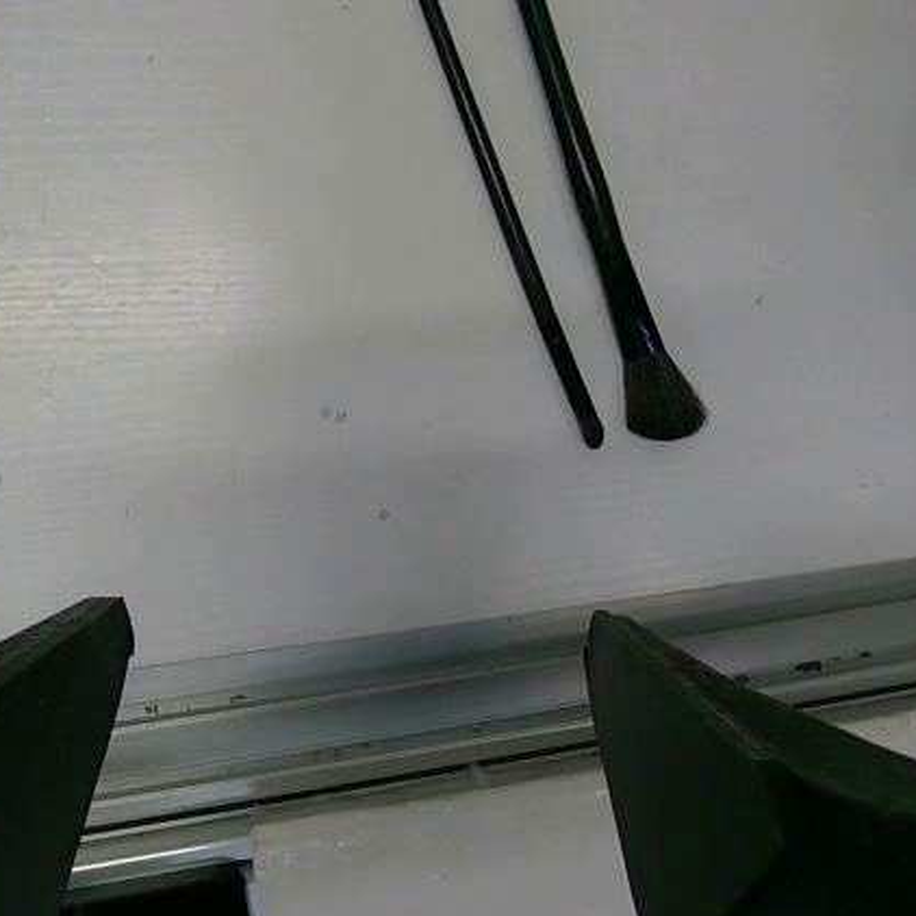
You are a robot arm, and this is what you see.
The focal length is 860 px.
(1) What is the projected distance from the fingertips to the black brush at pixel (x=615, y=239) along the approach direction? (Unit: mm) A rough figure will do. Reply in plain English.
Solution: That'd be 183 mm.
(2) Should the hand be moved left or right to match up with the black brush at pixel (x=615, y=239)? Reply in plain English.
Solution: right
